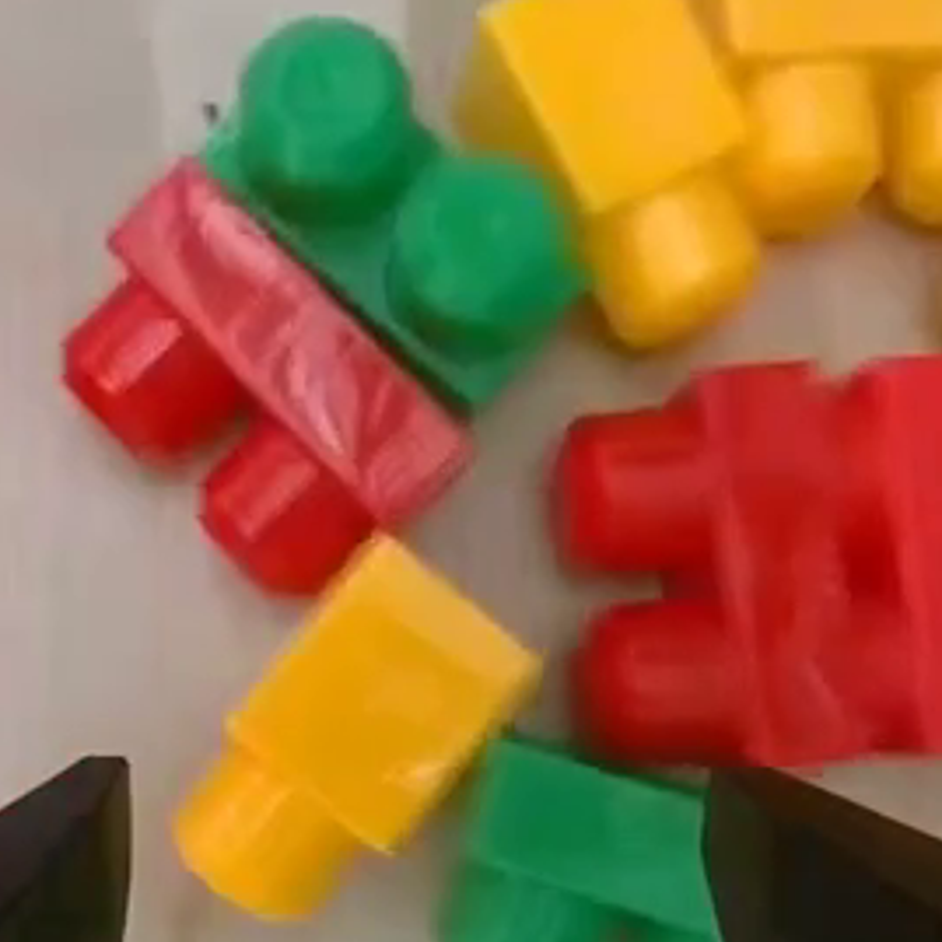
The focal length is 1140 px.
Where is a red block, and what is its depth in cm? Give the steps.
Position in the image: (222, 334)
Edge pixels: (119, 261), (378, 526)
Size in pixels = sqrt((378 - 119)**2 + (526 - 261)**2) = 371 px
Real size ~ 5.6 cm
Depth = focal length * real size / size in pixels = 1140 * 5.6 / 371 = 17.2 cm
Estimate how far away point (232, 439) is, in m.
0.196
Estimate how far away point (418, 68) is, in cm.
20.5
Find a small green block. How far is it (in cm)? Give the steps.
Position in the image: (425, 225)
Edge pixels: (254, 58), (541, 341)
Size in pixels = sqrt((541 - 254)**2 + (341 - 58)**2) = 403 px
Real size ~ 6.0 cm
Depth = focal length * real size / size in pixels = 1140 * 6.0 / 403 = 17.0 cm
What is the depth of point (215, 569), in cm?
19.7
